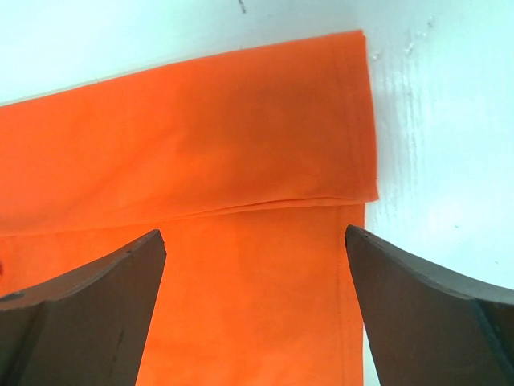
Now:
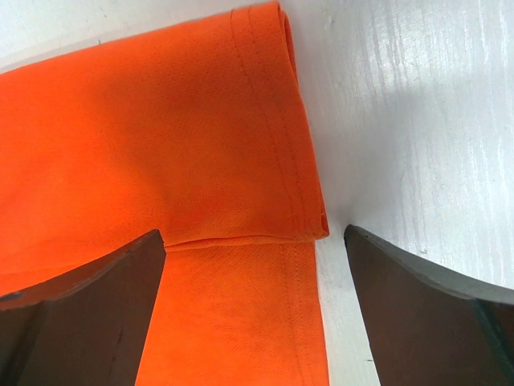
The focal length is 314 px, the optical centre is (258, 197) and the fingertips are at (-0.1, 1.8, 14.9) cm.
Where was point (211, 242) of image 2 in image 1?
[284, 203]
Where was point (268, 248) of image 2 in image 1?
[328, 209]
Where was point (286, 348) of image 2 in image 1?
[330, 305]
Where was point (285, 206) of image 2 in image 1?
[350, 173]
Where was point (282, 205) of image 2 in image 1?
[347, 172]
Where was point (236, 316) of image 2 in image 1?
[292, 273]
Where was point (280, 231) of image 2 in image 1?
[341, 194]
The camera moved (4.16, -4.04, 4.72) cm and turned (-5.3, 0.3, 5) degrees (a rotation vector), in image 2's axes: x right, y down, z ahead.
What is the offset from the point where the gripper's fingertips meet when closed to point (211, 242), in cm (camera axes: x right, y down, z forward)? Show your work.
Same point in image 1: (284, 203)
Lens distortion: small
Corrected for the turn = (284, 203) rotated by (5.3, -0.3, -5) degrees = (282, 172)
Parallax in x = 282 − 211 = 71 px
Pixels from centre = 282 − 258 = 24 px
Depth = (focal length × move right − pixels from centre × move ahead) / parallax = (314 × 4.16 − 24 × 4.72) / 71 = (1306.24 − 113.28) / 71 = 1192.96 / 71 = 16.8 cm
Right of the camera = (x − centre x) × depth / focal length = (211 − 258) × 16.8 / 314 = -2.5 cm
Down from the camera = (y − centre y) × depth / focal length = (242 − 197) × 16.8 / 314 = 2.4 cm
Offset = (right, down, depth) − fingertips = (-2.5, 2.4, 16.8) − (-0.1, 1.8, 14.9) = (-2.4, 0.6, 1.9) cm
Between the fingers? no
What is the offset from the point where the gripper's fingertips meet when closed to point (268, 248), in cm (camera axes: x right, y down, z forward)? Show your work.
Same point in image 1: (328, 209)
Lens distortion: small
Corrected for the turn = (328, 209) rotated by (5.3, -0.3, -5) degrees = (326, 174)
Parallax in y = 174 − 248 = -74 px
Pixels from centre = 174 − 197 = -23 px
Depth = (focal length × move down − pixels from centre × move ahead) / parallax = (314 × (-4.04) − (-23) × 4.72) / (-74) = (-1268.56 − (-108.56)) / (-74) = -1160 / (-74) = 15.7 cm
Right of the camera = (x − centre x) × depth / focal length = (268 − 258) × 15.7 / 314 = 0.5 cm
Down from the camera = (y − centre y) × depth / focal length = (248 − 197) × 15.7 / 314 = 2.5 cm
Offset = (right, down, depth) − fingertips = (0.5, 2.5, 15.7) − (-0.1, 1.8, 14.9) = (0.6, 0.7, 0.8) cm
Between the fingers? maybe
